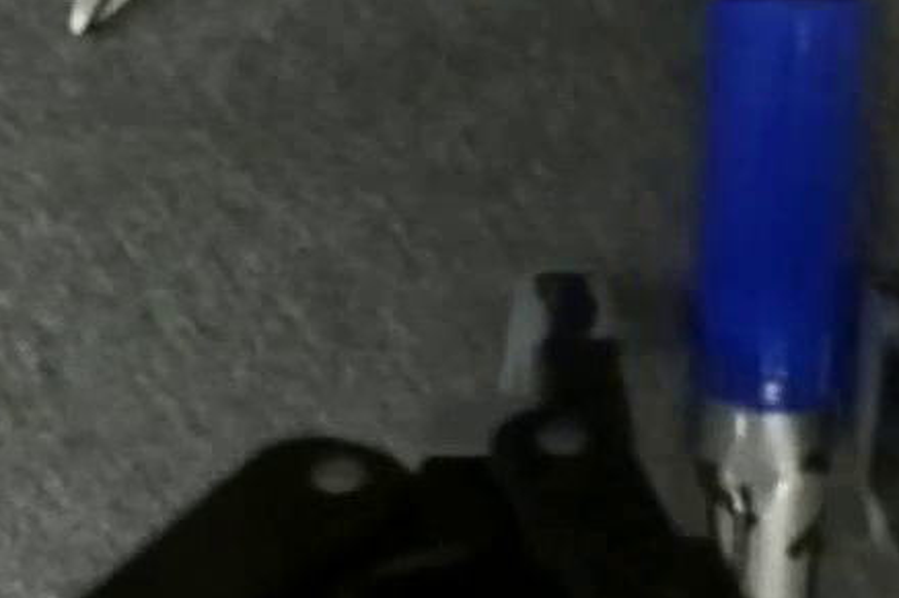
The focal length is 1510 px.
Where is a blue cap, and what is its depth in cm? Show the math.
Location: (780, 29)
Endpoints: (702, 197), (860, 201)
Apparent size = sqrt((860 - 702)**2 + (201 - 197)**2) = 158 px
Real size ~ 1.7 cm
Distance from the camera = focal length * real size / apparent size = 1510 * 1.7 / 158 = 16.2 cm
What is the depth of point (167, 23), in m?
0.17
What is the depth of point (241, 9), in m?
0.17
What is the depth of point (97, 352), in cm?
18.3
